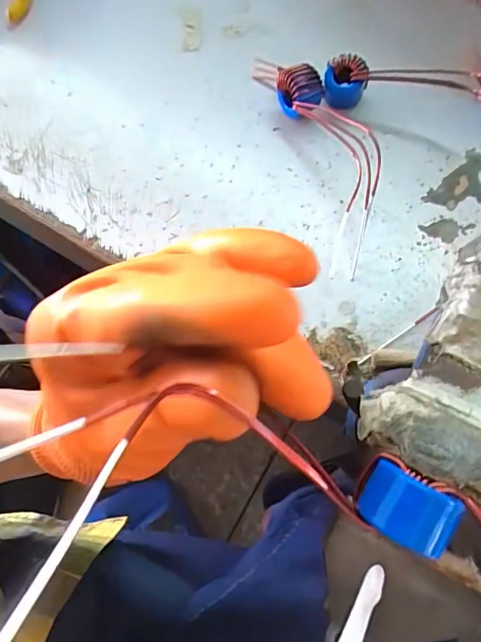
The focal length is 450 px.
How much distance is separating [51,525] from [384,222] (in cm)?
37.1

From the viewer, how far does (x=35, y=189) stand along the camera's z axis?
0.289 meters

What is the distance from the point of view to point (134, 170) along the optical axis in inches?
11.53

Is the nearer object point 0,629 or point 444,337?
point 444,337

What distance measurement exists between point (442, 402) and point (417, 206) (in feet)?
0.550

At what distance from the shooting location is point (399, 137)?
0.301 meters

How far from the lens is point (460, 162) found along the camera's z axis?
0.955 feet

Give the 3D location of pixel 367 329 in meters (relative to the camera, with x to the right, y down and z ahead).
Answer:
(0.071, 0.005, 0.249)

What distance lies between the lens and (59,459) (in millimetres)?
213

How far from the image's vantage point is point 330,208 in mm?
279

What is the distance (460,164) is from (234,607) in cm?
33.4

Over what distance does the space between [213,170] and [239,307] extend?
200 mm

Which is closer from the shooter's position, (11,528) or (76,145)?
(76,145)

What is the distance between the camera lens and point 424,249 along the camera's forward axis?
0.879 feet

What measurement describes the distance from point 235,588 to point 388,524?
0.779 ft

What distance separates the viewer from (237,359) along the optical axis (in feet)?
0.427

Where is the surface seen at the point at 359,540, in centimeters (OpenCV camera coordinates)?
(3.9, 7.2, 14.6)

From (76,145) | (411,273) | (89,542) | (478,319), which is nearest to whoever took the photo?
(478,319)

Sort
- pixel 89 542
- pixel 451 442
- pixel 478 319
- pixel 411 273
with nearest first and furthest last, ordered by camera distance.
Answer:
pixel 451 442 → pixel 478 319 → pixel 411 273 → pixel 89 542

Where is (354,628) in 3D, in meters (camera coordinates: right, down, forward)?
(0.037, 0.099, 0.144)

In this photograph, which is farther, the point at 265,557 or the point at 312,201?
the point at 265,557

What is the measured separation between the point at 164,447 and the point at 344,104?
0.873 feet

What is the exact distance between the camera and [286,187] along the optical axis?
11.29 inches
